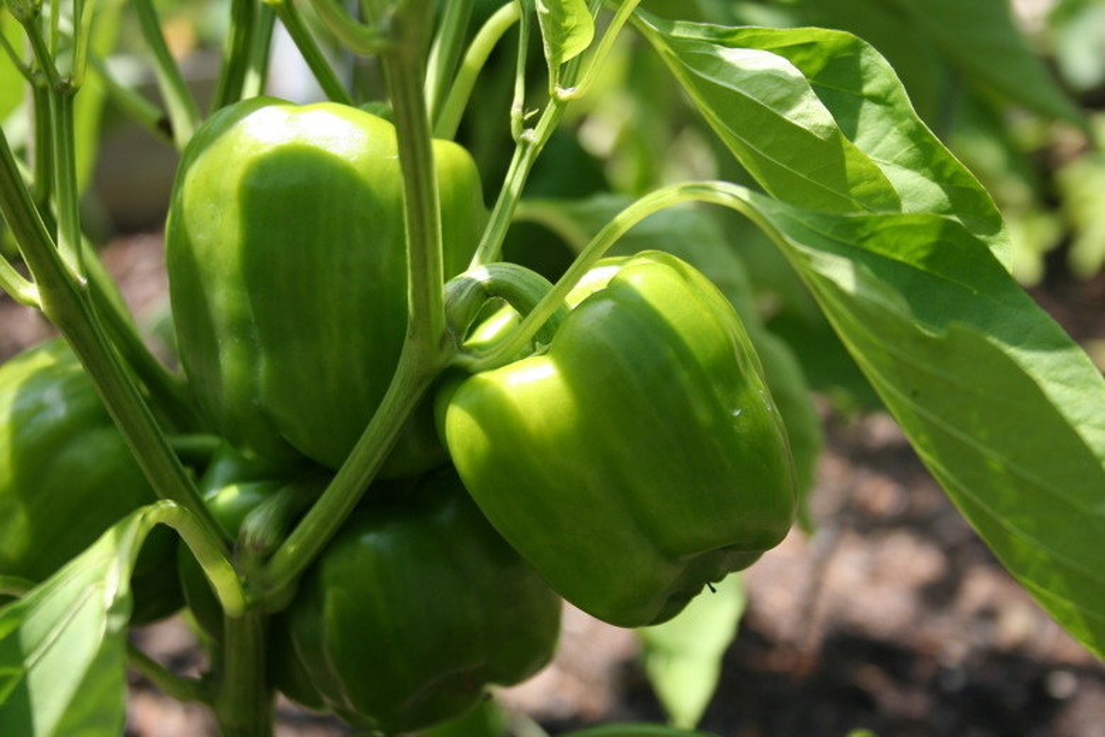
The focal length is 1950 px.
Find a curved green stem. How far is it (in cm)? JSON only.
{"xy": [598, 252], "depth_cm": 43.7}
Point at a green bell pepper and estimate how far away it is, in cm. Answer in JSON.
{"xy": [629, 445], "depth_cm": 43.2}
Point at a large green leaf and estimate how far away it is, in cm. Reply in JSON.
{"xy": [830, 112], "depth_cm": 45.1}
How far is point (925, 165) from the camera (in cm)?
44.1
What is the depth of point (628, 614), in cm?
45.1
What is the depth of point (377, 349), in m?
0.463
